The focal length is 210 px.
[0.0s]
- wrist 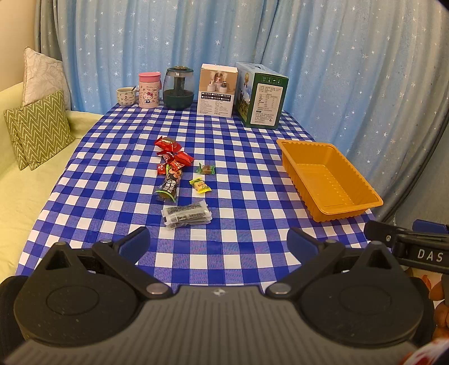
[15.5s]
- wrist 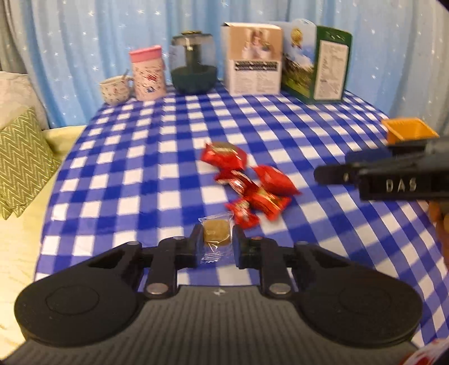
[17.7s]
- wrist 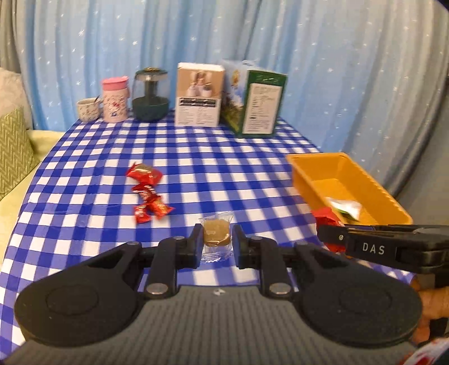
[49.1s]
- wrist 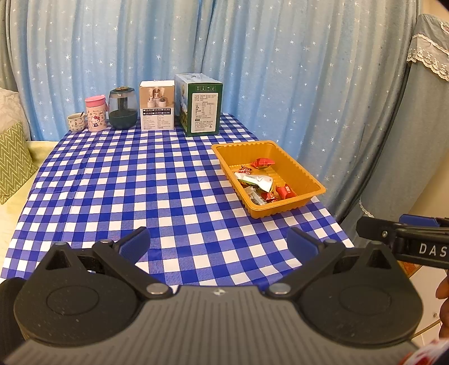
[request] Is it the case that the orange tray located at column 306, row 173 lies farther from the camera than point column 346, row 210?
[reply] No
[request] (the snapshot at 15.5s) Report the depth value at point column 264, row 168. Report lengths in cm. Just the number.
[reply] 25.5
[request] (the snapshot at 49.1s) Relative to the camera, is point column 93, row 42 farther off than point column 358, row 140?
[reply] No
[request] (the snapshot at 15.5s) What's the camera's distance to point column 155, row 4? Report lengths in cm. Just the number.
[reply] 53.6
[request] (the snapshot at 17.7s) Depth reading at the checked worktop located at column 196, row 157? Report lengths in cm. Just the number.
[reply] 48.8
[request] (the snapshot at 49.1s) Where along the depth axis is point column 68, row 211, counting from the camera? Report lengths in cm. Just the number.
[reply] 40.0
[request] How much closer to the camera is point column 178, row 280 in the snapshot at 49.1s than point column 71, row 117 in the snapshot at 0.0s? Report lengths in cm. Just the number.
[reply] 74.5
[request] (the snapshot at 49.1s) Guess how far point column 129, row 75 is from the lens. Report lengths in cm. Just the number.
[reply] 90.5
